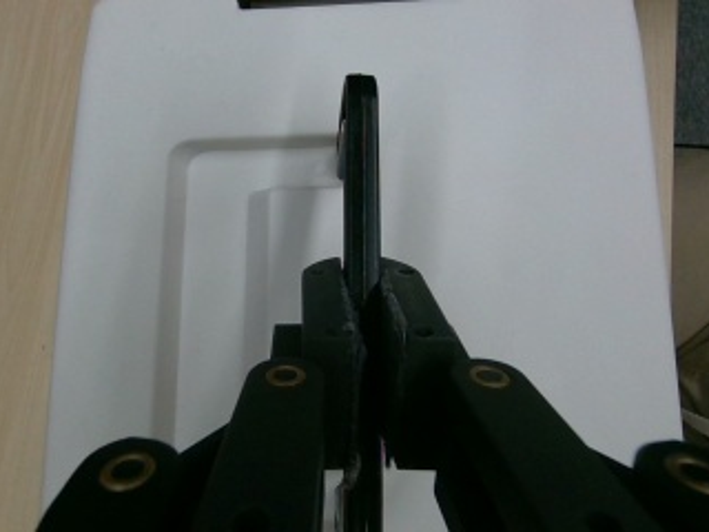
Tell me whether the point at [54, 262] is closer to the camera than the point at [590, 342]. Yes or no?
No.

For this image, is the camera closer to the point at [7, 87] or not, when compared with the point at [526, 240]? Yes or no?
No.

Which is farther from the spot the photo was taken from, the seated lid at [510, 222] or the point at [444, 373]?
The seated lid at [510, 222] is further away.

